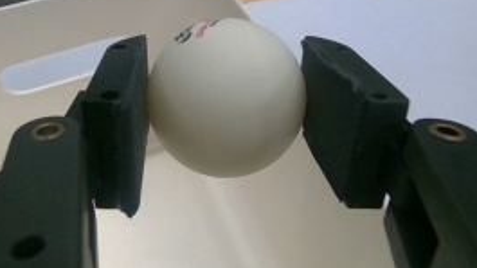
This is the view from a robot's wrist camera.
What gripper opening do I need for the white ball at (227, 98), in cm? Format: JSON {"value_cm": 4.2}
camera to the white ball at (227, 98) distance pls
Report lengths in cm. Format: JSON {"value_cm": 9.8}
